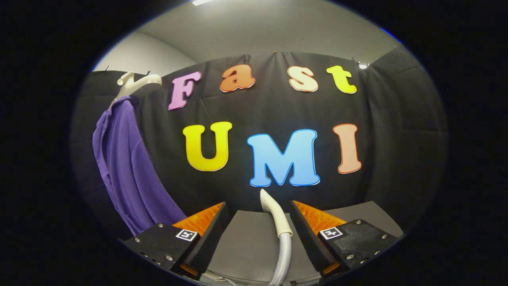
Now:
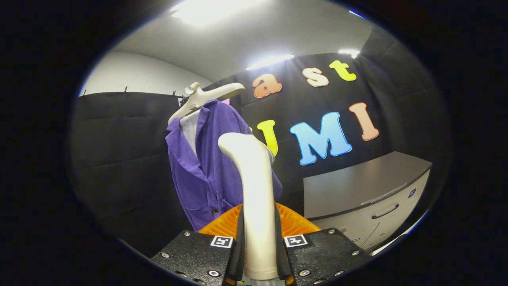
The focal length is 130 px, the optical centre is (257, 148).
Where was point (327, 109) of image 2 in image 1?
[304, 123]
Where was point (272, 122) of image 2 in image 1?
[229, 125]
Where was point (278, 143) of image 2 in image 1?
[229, 152]
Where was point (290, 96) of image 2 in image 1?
[262, 96]
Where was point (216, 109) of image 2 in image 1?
[119, 111]
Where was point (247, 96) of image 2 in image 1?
[213, 87]
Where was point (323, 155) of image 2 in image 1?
[280, 182]
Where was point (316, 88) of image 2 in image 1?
[298, 93]
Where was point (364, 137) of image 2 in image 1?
[340, 169]
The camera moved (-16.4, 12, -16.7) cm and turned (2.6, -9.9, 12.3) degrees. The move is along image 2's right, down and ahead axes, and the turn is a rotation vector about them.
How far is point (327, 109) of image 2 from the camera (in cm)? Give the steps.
Same point in image 1: (304, 123)
Lens distortion: too large to triangulate
Estimated depth: about 73.4 cm
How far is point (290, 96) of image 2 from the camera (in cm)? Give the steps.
Same point in image 1: (262, 96)
Lens distortion: too large to triangulate
Estimated depth: about 83.2 cm
